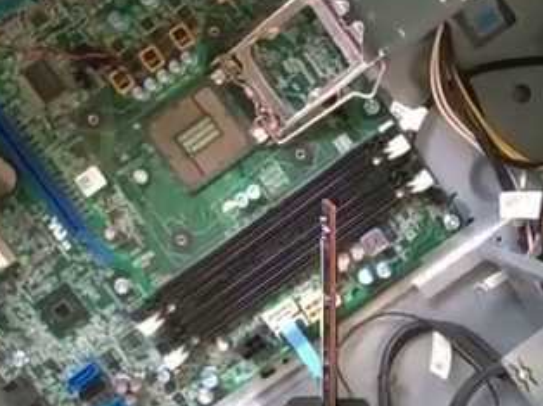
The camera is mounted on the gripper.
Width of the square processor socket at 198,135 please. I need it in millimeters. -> About 40 mm.
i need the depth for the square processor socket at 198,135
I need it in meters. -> About 0.344 m.
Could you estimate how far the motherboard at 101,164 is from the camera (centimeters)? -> About 34.5 cm.
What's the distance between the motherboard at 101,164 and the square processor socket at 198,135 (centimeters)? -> About 5.1 cm.
